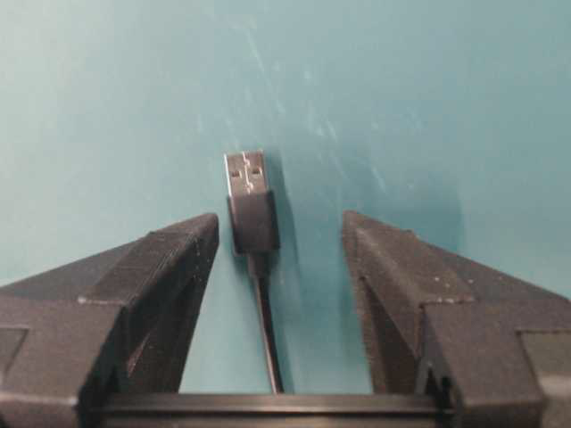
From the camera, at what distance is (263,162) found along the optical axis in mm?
166

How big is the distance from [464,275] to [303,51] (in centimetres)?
9.6

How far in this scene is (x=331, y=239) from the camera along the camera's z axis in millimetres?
166

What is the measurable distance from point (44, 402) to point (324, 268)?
10.6cm

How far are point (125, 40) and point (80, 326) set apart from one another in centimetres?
12.3

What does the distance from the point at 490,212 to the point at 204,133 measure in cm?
8.5

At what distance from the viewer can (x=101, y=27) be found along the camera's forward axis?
18.0 cm

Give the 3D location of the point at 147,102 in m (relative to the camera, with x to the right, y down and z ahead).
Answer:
(-0.041, -0.037, 0.176)

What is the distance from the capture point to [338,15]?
0.17 metres

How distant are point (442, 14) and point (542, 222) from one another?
0.07 meters

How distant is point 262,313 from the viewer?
16.5 centimetres

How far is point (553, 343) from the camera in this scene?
3.06 inches

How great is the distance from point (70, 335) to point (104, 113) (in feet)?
0.37

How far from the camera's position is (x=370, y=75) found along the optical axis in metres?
0.17

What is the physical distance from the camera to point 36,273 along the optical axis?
0.18 m

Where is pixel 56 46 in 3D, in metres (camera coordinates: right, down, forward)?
(-0.071, -0.055, 0.182)

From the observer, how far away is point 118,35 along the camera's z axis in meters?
0.18

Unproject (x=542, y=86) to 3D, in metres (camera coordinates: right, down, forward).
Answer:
(0.072, -0.038, 0.160)
